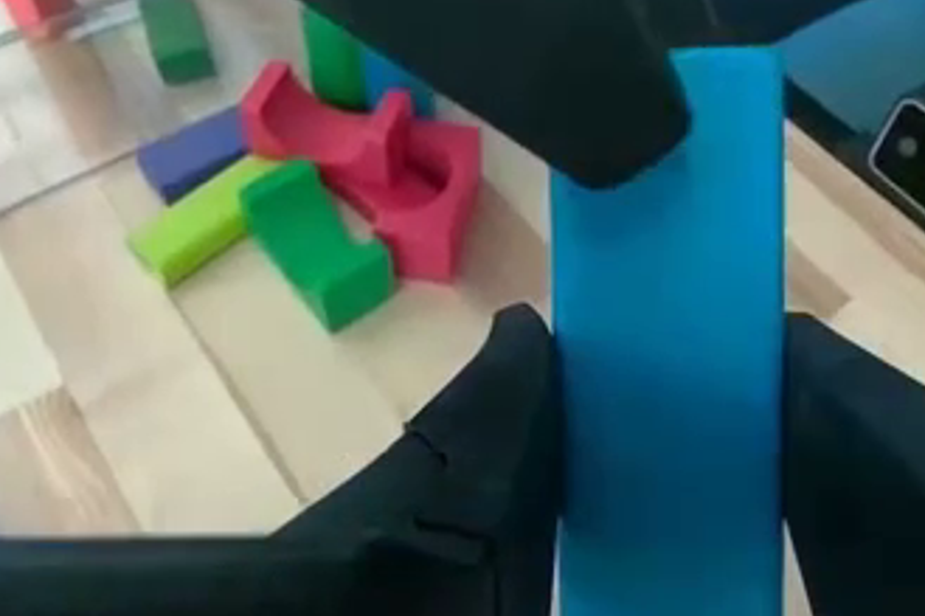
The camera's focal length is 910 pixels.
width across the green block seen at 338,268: 0.028 m.
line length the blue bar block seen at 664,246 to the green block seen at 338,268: 0.257 m.
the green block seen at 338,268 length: 0.064 m.
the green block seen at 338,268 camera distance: 0.331 m.
